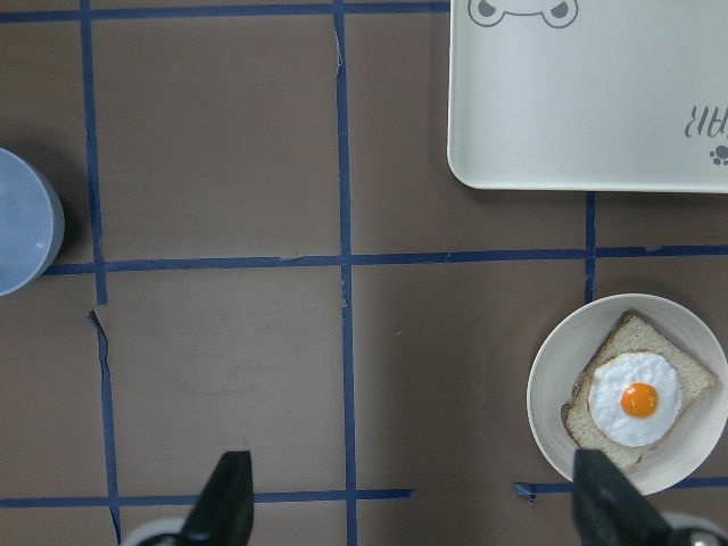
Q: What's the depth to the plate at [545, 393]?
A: 52.0 cm
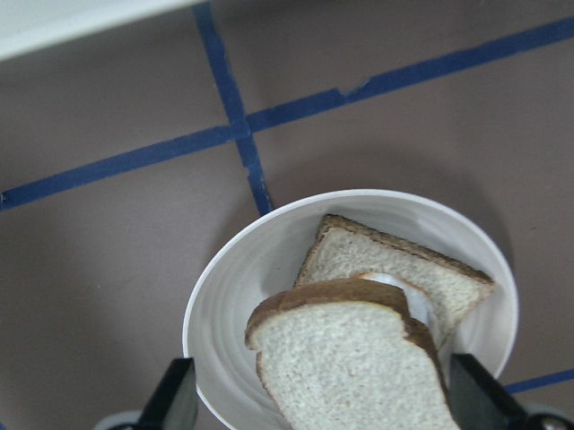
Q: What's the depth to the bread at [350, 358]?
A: 22.1 cm
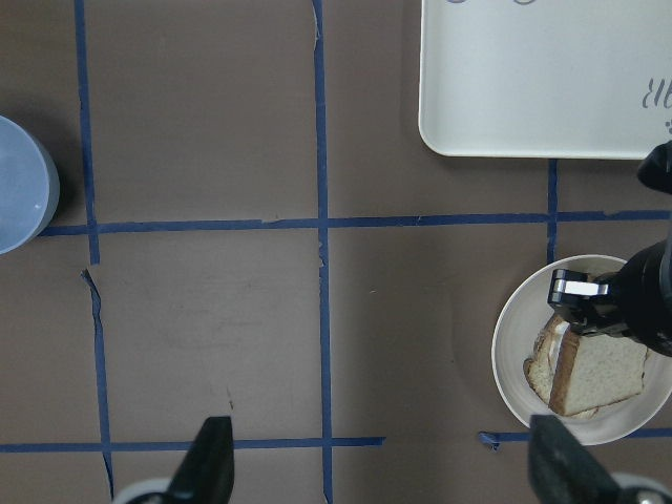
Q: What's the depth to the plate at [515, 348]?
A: 51.7 cm
